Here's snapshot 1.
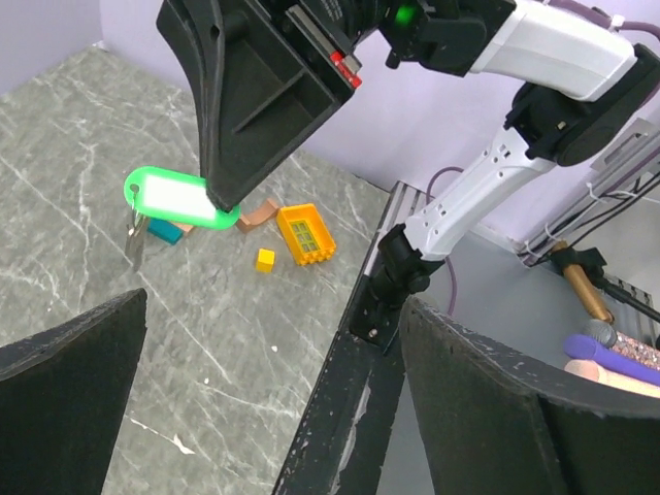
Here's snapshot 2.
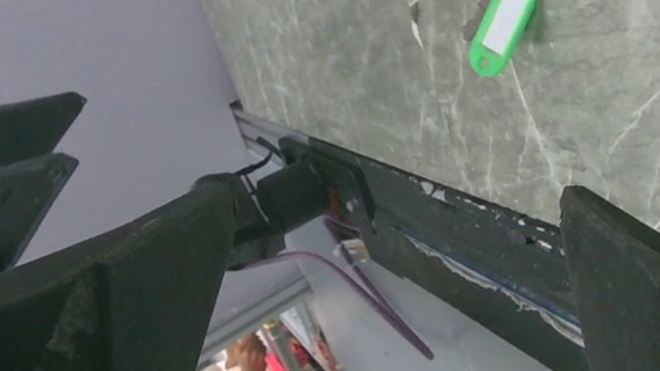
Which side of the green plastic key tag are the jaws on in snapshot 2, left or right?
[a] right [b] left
[b] left
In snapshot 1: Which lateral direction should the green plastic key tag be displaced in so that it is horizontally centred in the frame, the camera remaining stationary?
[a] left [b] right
[b] right
